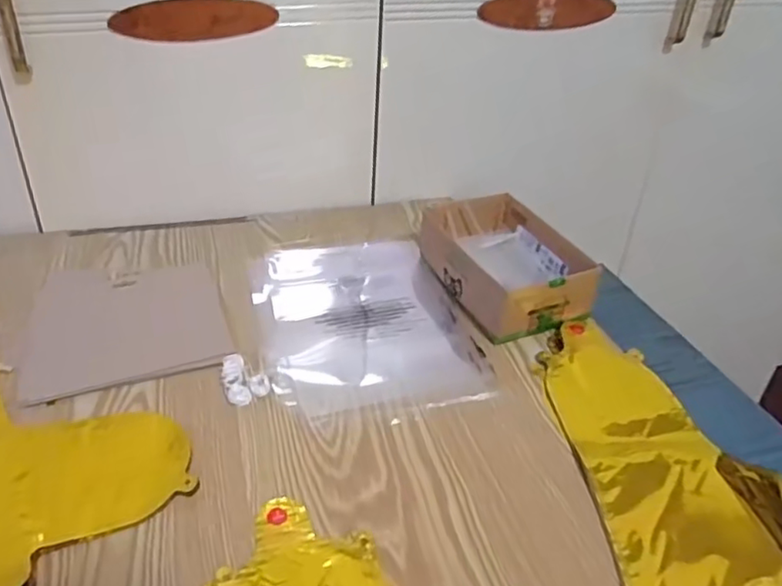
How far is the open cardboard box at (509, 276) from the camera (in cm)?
69.0
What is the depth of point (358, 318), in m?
0.648
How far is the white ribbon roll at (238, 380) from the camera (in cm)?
57.1
